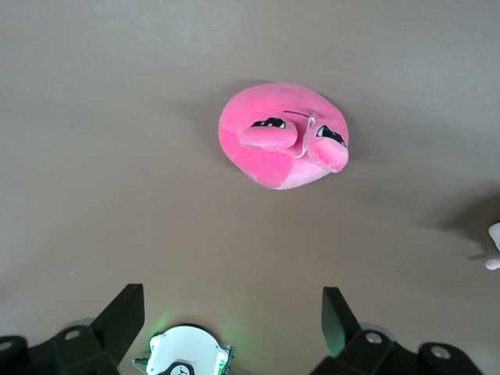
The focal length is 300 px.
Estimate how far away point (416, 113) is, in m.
0.474
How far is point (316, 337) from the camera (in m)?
0.666
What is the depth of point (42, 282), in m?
0.668
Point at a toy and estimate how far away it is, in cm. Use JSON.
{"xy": [283, 134], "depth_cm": 31.6}
